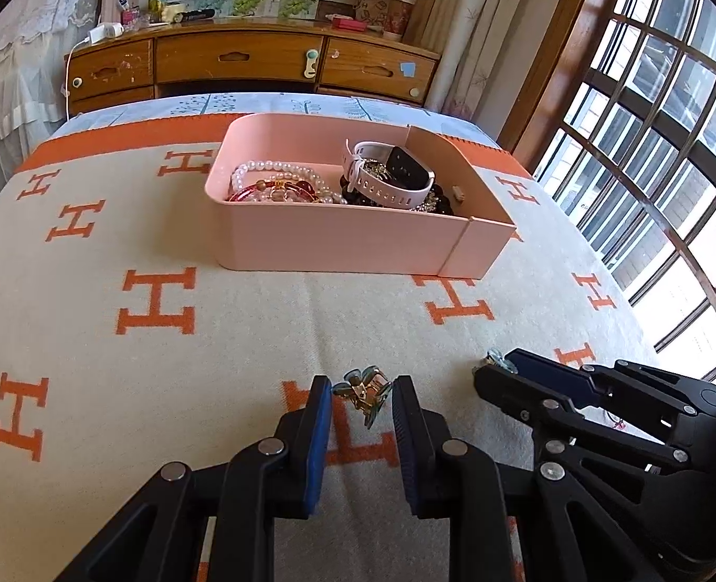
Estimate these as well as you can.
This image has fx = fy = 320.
Query: Depth check: which is nearer the camera, point (388, 92) or point (404, 542)?
Result: point (404, 542)
Query: Can you tell me whether point (155, 234) or point (367, 38) is closer to the camera?
Result: point (155, 234)
Query: Can you tell how far point (284, 125) is from the camera (cm)? Number only.
Result: 22.9
Query: Report the depth value at point (419, 344). I need it in cm. Number only.
Result: 16.8
Query: From the camera, how far is point (294, 233) (cm)? Number only.
Result: 16.0
Query: Kindly provide the distance between point (388, 92) and point (155, 234). I need it in cm. Number only.
Result: 91.4
